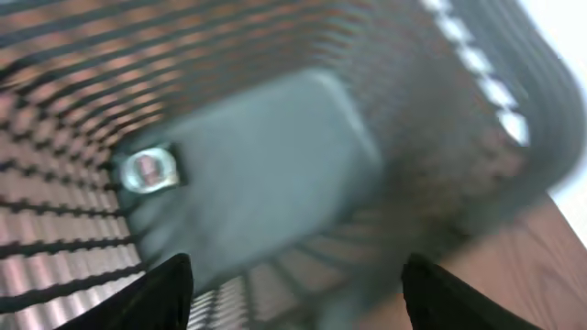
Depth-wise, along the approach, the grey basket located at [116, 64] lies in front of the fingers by 22.9 centimeters.
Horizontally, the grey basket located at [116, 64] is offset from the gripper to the left.
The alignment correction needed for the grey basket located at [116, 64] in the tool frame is 17.4 centimeters to the left and 3.4 centimeters up.
